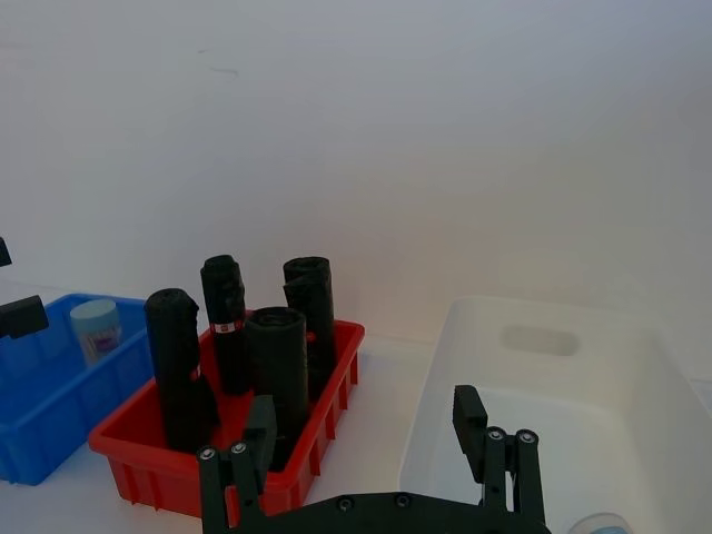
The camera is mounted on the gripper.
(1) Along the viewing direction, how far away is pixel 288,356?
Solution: 33.4 cm.
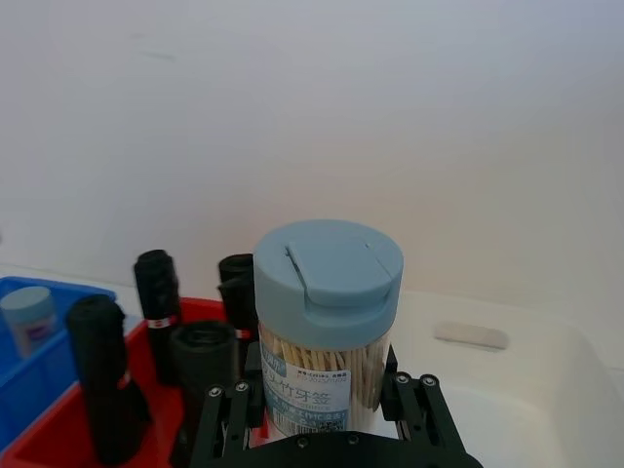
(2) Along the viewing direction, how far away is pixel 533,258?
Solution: 45.2 cm.
